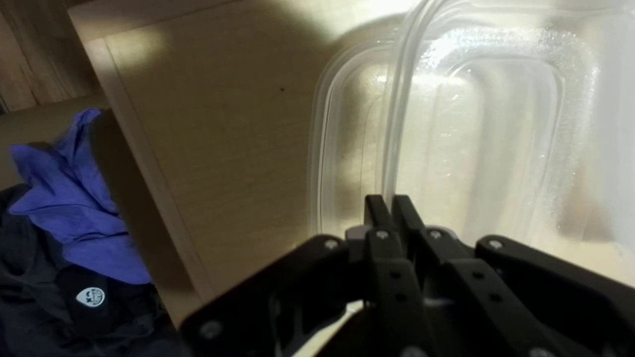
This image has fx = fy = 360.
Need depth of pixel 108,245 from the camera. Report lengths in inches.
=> 19.0 in
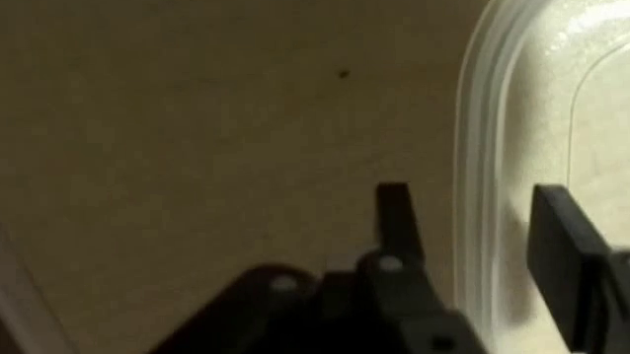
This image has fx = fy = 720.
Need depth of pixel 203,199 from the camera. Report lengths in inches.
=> 8.7 in
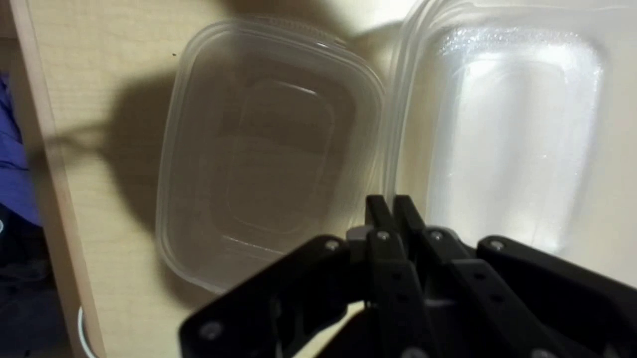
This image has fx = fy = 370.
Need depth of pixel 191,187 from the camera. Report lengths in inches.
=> 12.8 in
